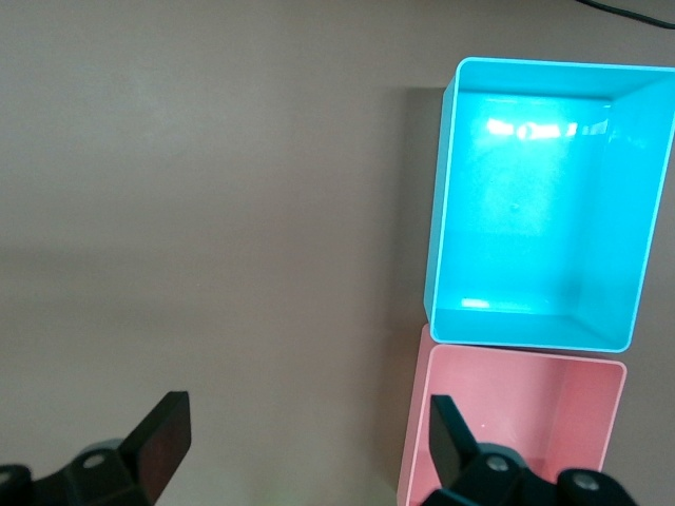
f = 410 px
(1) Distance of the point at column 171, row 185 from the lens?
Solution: 0.556 metres
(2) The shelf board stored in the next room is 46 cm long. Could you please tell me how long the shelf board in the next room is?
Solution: The shelf board is 46 cm long.
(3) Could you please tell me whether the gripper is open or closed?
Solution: The gripper is open, with its two fingers spread well apart.
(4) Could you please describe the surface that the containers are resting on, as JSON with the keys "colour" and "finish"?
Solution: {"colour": "greyish beige", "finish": "smooth, slightly shiny"}
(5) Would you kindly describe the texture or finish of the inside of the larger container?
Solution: It looks smooth and glossy, with bright reflections of light on it.
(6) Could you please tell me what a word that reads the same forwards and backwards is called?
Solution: It is called a palindrome.
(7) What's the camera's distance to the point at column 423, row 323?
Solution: 0.587 metres
